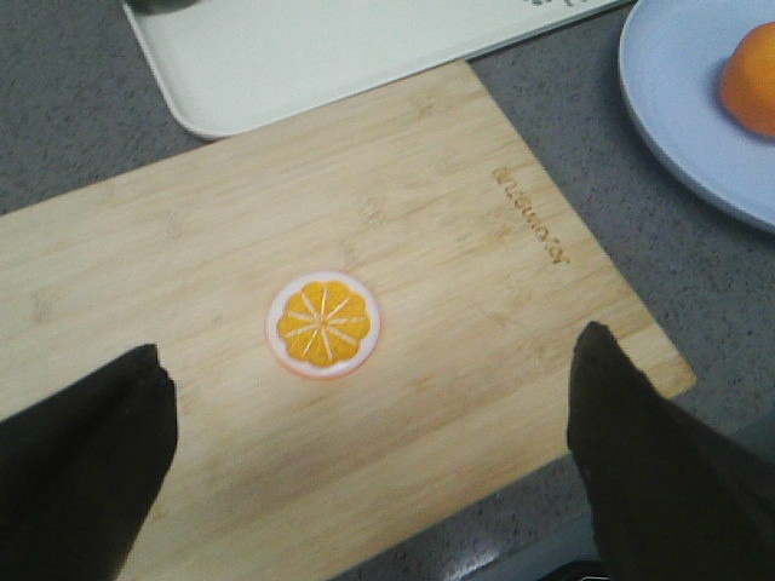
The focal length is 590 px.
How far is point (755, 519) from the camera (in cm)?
6.3
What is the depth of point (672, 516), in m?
0.08
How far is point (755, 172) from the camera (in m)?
0.36
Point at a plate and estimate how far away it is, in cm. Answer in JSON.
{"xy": [676, 45], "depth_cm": 40.3}
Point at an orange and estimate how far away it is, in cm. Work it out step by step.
Location: (746, 90)
Edge pixels: (747, 35), (747, 127)
Apparent size = 127 - 35 = 92 px
Physical size ≈ 5.4 cm
Depth = focal length × physical size / apparent size = 590 × 5.4 / 92 = 34.6 cm
